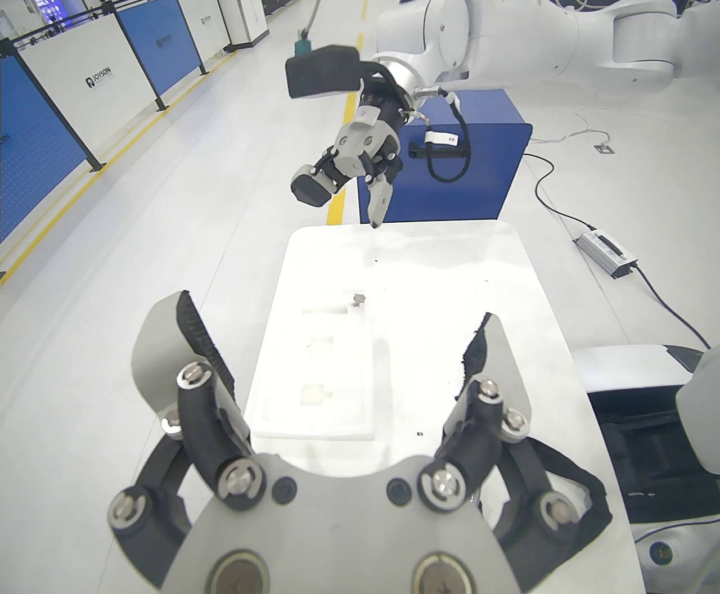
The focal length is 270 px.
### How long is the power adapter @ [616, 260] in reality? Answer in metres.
0.28 m

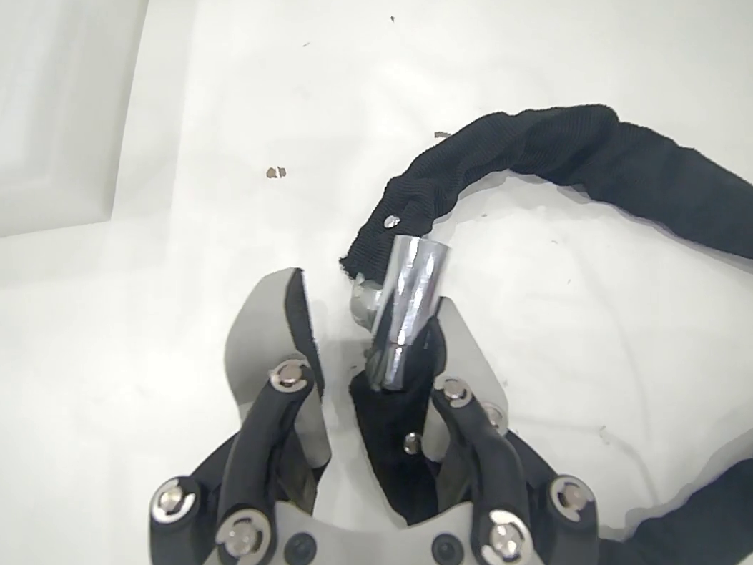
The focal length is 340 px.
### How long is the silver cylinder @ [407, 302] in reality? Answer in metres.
0.05 m

